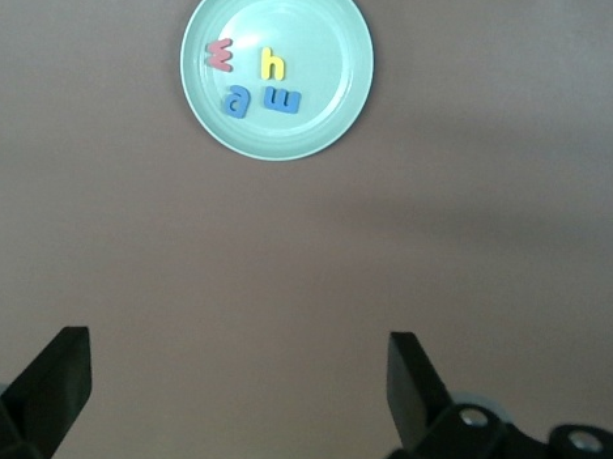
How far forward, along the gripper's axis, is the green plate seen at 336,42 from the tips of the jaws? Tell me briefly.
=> 15.1 in in the pointing direction.
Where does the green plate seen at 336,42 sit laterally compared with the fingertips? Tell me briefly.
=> 3.0 in to the right, more or less.
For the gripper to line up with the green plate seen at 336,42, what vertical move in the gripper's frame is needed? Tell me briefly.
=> Shift 6.2 in up to line up.
